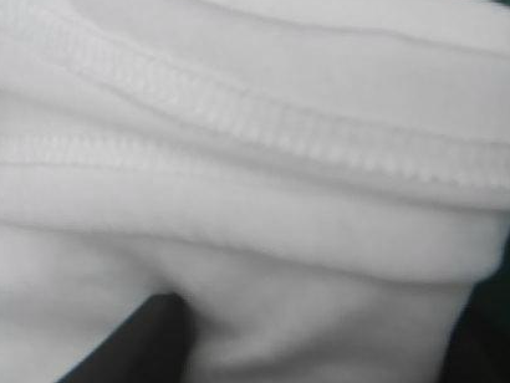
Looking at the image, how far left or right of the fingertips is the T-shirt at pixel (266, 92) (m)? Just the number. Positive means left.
0.005

